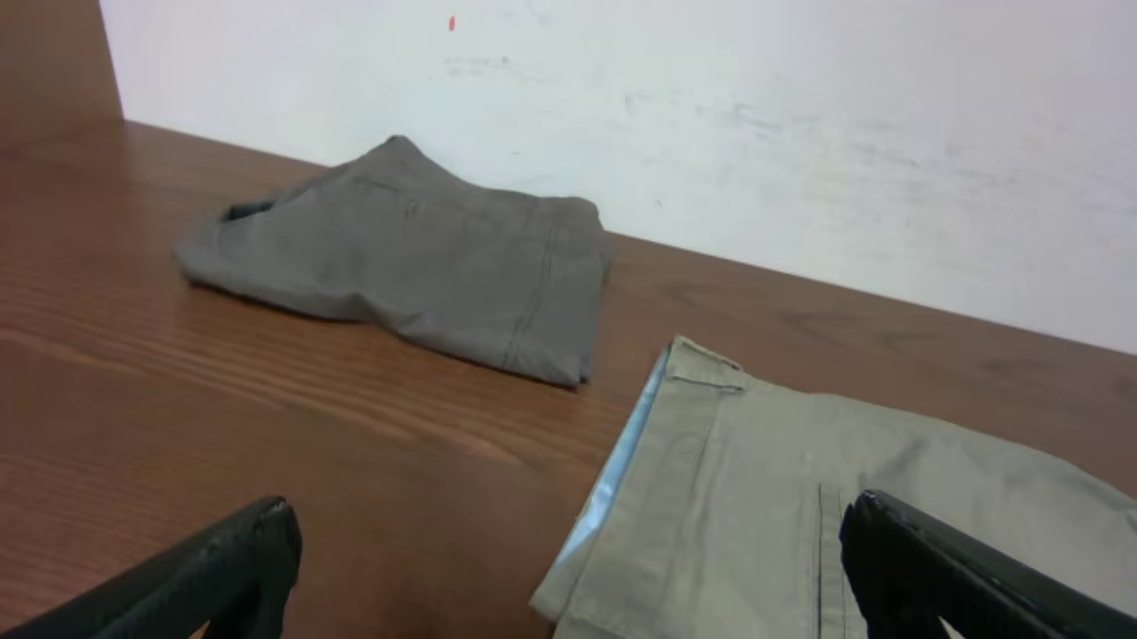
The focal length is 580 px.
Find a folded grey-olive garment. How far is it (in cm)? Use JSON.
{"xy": [409, 258], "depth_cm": 41.3}
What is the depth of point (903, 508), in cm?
8.6
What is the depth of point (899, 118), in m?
0.509
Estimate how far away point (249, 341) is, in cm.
35.9
